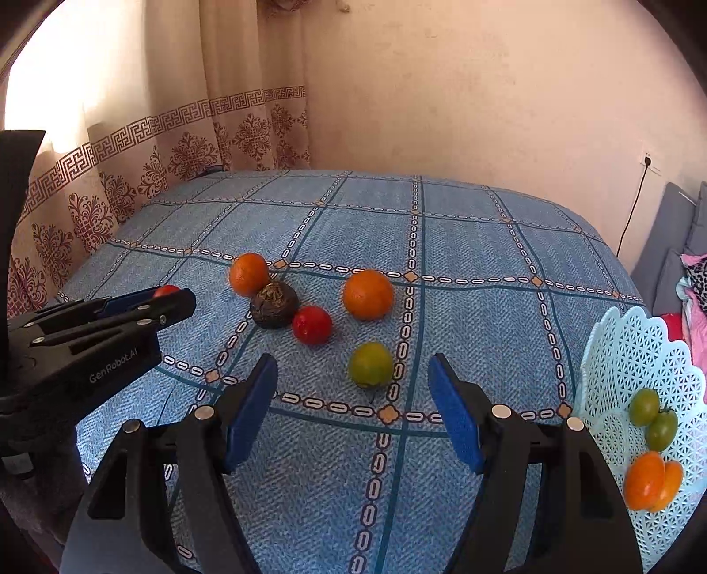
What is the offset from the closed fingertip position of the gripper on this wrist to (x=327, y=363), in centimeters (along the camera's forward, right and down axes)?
(5.3, -1.7, 1.4)

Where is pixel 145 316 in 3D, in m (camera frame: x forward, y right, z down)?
(0.108, -0.104, 0.014)

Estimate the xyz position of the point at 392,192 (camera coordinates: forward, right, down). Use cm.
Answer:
(38.5, 6.2, -14.5)

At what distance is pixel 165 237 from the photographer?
1.009 ft

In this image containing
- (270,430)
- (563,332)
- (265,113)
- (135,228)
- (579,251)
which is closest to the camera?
(270,430)

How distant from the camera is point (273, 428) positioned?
0.483 ft

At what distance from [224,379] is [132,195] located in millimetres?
517

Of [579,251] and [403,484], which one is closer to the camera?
[403,484]

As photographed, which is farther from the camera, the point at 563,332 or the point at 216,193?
the point at 216,193

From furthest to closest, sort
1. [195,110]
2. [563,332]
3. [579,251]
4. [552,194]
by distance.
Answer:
[552,194] > [195,110] > [579,251] > [563,332]

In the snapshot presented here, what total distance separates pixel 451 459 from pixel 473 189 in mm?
409

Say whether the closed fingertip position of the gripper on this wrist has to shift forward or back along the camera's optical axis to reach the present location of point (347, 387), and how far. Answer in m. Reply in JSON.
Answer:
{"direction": "forward", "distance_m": 0.040}

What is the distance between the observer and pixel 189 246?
0.291 metres

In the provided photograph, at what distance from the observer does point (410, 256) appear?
260 mm

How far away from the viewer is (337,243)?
0.917 feet

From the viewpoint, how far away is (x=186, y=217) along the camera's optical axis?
1.129ft

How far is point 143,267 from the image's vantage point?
26.5 centimetres

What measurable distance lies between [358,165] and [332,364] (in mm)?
1032

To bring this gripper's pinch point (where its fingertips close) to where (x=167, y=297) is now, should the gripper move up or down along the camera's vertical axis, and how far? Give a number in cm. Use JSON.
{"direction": "up", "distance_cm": 3.2}

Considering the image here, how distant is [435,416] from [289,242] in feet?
0.734

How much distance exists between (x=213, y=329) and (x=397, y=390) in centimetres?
15.4

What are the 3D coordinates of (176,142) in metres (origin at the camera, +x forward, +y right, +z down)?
(0.488, -0.424, -0.356)

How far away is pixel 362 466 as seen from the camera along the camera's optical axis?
0.130 metres

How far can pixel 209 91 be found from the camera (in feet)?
1.516

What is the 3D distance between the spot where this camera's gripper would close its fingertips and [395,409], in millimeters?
53

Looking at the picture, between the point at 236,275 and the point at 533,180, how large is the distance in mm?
1118

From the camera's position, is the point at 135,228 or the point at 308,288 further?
the point at 135,228
